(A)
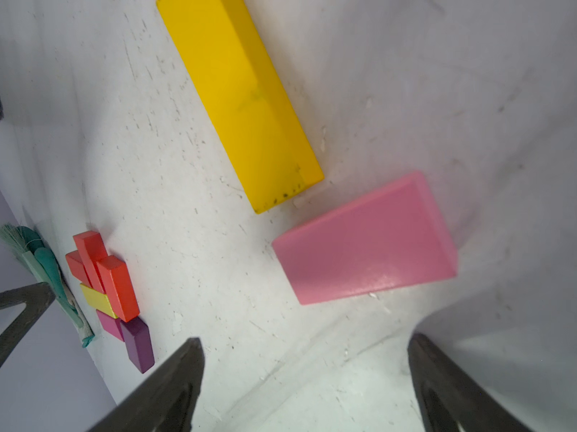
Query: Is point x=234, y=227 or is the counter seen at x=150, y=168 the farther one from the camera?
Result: I think the counter seen at x=150, y=168.
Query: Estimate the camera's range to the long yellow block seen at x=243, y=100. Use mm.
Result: 89 mm or so.
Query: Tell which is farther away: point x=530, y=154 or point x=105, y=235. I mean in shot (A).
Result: Point x=105, y=235, by depth.
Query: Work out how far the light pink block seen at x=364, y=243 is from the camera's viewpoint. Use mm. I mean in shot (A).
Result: I'd estimate 78 mm.
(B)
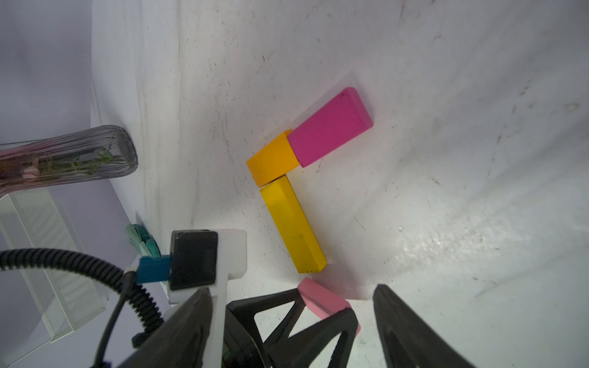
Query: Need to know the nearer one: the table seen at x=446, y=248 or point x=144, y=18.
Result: The table seen at x=446, y=248 is nearer the lens.
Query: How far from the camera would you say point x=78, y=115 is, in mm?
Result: 559 mm from the camera.
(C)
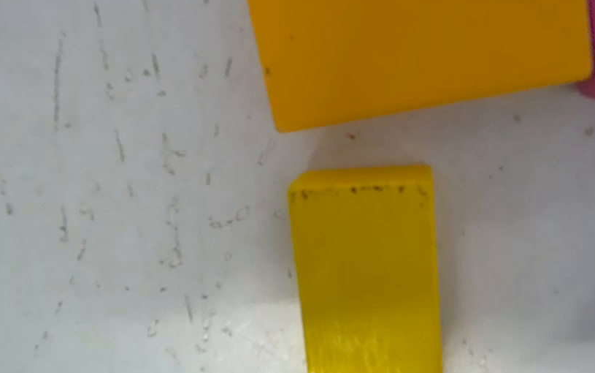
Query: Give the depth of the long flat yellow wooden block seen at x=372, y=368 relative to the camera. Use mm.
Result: About 107 mm.
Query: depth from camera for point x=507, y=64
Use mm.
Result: Maybe 85 mm.
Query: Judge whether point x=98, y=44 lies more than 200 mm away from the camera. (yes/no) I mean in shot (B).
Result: yes
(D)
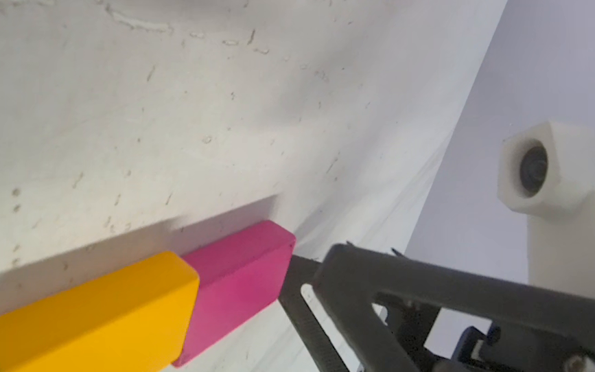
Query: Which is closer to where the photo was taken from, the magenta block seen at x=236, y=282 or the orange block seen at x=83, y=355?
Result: Looks like the orange block.
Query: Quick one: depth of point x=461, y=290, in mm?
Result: About 144 mm from the camera.
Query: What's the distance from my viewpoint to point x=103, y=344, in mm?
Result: Point x=103, y=344 sits about 107 mm away.
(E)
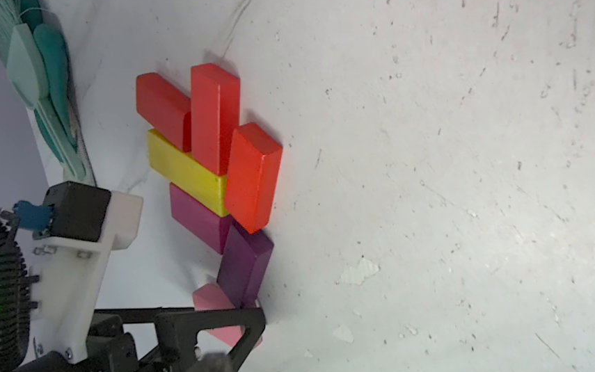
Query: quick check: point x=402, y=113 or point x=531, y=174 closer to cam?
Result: Point x=531, y=174 is nearer the lens.
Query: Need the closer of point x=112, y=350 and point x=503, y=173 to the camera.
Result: Point x=503, y=173, I think.
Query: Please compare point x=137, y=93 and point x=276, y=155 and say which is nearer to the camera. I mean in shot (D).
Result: The closer one is point x=137, y=93.
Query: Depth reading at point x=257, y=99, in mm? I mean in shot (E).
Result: Close to 292 mm.
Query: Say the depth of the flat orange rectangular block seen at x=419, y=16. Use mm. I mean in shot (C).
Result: Roughly 87 mm.
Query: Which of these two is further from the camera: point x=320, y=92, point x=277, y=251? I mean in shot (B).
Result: point x=277, y=251
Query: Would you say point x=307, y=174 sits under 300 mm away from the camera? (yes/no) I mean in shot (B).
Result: yes
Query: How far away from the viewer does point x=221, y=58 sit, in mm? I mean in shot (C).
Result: The camera is 114 mm from point x=221, y=58.
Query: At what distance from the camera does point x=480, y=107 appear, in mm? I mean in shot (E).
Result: About 181 mm from the camera.
